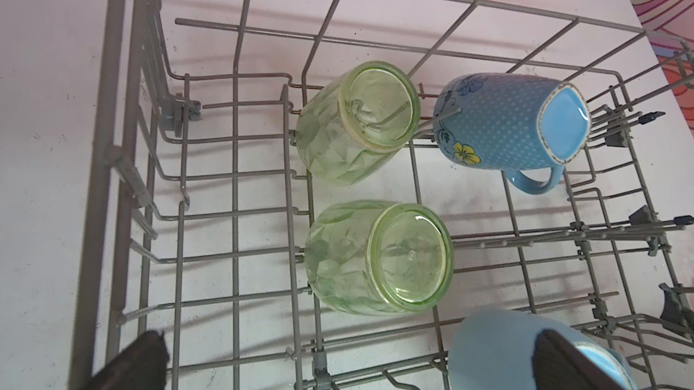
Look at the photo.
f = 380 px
**Question:** Taking the patterned blue mug as the fixed target, in which direction, right or left, must the rack near (205, 119) travel within the frame?
**Answer:** right

**Question:** Would going 30 cm forward take the gripper's fingertips beyond the patterned blue mug?
**Answer:** yes

